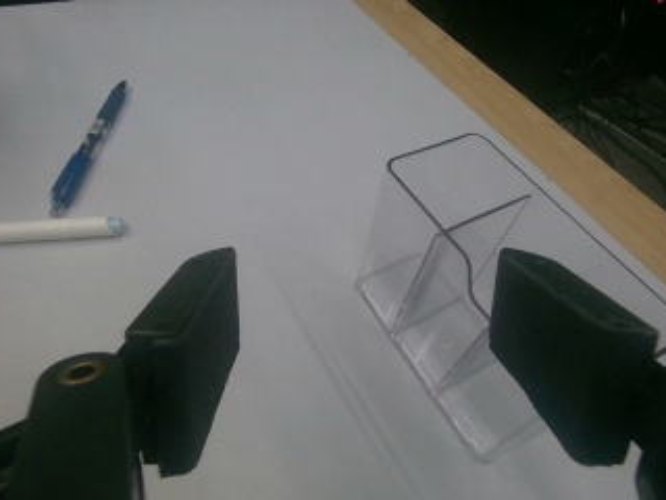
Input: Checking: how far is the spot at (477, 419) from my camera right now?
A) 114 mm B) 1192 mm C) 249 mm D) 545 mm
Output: C)
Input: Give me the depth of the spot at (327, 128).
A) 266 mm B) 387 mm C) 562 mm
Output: B)
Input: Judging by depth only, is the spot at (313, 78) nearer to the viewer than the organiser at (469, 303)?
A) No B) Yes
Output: A)
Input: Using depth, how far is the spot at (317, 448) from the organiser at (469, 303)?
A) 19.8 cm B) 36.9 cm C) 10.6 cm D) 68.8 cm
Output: C)
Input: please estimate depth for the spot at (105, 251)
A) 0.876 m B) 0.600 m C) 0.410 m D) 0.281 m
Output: D)
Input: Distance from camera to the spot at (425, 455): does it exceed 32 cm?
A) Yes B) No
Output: B)
